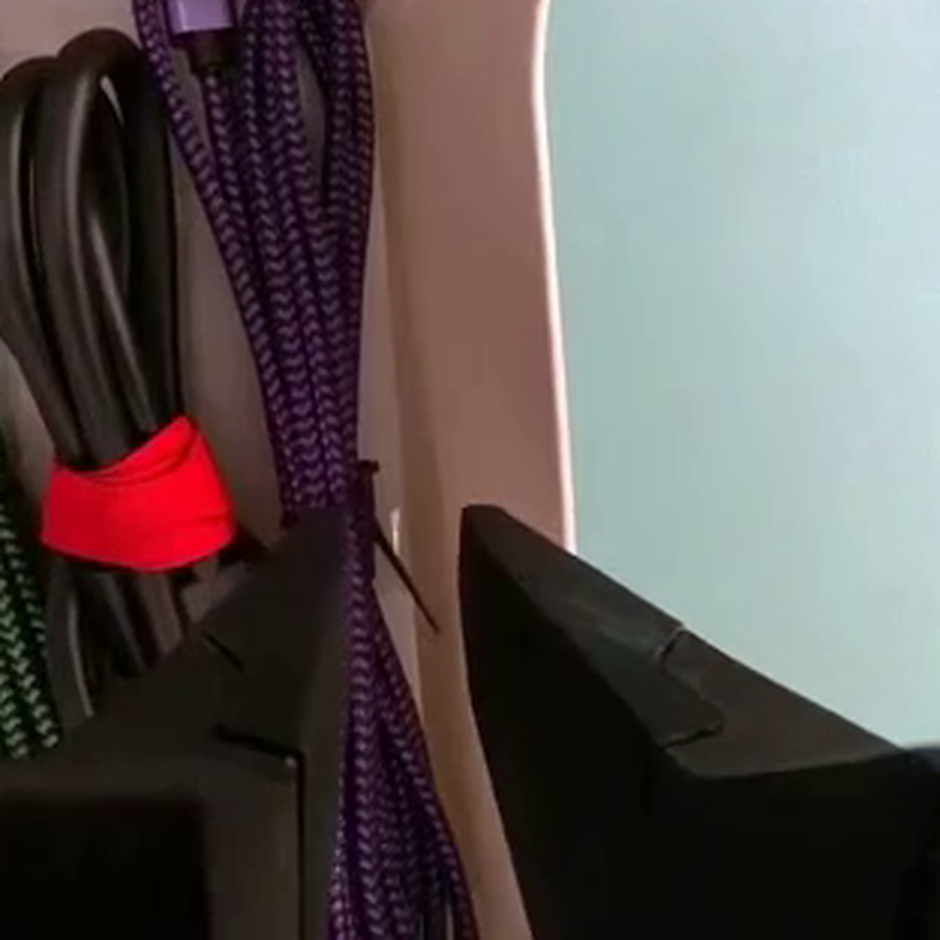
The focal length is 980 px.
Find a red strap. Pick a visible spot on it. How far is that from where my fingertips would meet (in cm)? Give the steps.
Where the fingertips would meet: at (426, 560), depth ≈ 10.9 cm
Red strap: at (124, 509), depth ≈ 13.7 cm
Ahead = object depth − fingertip depth = 13.7 − 10.9 = 2.8 cm
Right of the fingertips ≈ -3.9 cm
Down from the fingertips ≈ -0.2 cm
Total distance = √(ahead² + right² + down²) = √(2.8² + (-3.9)² + (-0.2)²) = 4.8 cm
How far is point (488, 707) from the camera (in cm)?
9.5
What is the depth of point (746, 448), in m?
0.179
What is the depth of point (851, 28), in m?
0.176
